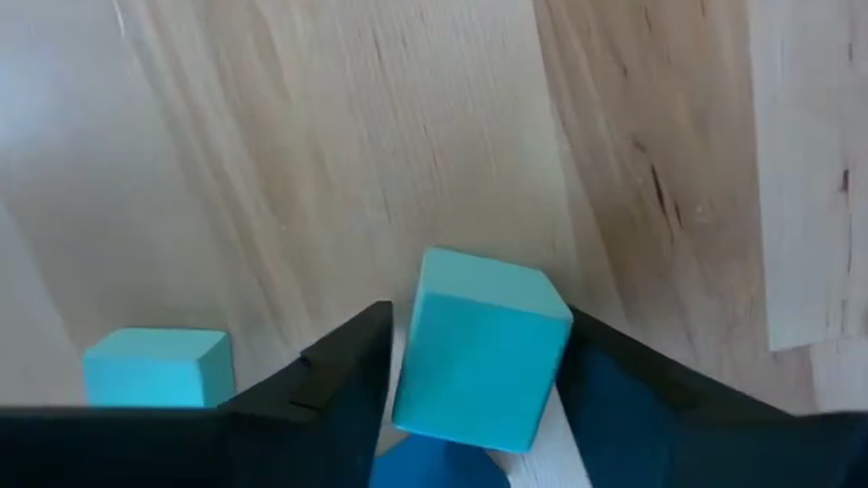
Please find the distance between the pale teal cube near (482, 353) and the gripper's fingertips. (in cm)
2.9
